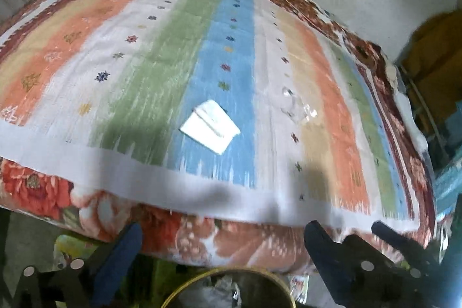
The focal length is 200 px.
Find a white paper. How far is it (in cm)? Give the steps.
Location: (209, 130)
Endpoints: (192, 111), (230, 143)
Apparent size = sqrt((230 - 192)**2 + (143 - 111)**2) = 50 px
Real size ~ 6.8 cm
Distance = focal length * real size / apparent size = 200 * 6.8 / 50 = 27.2 cm
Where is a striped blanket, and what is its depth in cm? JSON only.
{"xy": [141, 82], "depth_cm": 26.1}
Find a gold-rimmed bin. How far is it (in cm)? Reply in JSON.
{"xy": [288, 295], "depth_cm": 28.4}
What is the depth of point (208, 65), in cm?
32.9
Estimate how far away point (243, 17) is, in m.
0.47
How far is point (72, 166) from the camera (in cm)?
18.2
